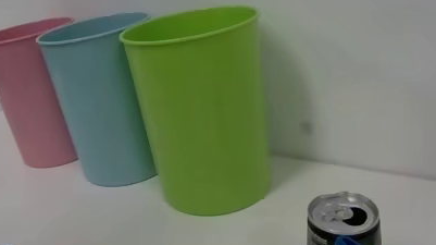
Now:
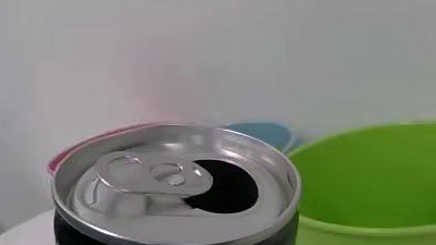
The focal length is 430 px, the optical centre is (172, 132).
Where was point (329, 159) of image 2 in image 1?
[165, 27]
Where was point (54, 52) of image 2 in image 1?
out of view
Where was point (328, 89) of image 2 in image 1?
out of view
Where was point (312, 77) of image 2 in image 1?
out of view
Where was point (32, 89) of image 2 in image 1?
out of view
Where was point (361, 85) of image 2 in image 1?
out of view
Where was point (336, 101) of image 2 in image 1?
out of view
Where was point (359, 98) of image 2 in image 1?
out of view
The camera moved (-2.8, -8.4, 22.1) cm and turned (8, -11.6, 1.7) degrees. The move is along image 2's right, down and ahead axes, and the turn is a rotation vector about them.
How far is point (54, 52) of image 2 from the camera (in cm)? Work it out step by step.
In image 1: out of view, so can't triangulate
Depth by eye: about 73.0 cm
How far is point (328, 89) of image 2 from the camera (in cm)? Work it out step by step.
In image 1: out of view, so can't triangulate
Depth by eye: about 40.0 cm
